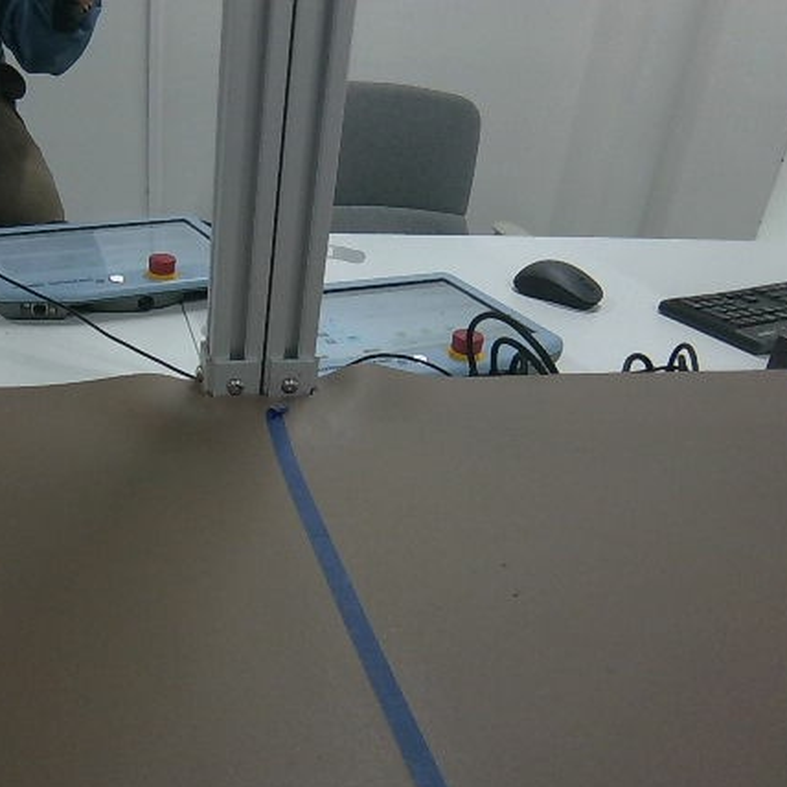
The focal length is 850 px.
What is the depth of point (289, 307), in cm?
47.9
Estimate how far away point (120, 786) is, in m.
0.264
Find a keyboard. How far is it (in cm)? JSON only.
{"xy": [749, 320], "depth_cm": 95.7}
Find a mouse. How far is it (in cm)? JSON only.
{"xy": [561, 284], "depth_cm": 99.7}
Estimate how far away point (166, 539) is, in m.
0.378
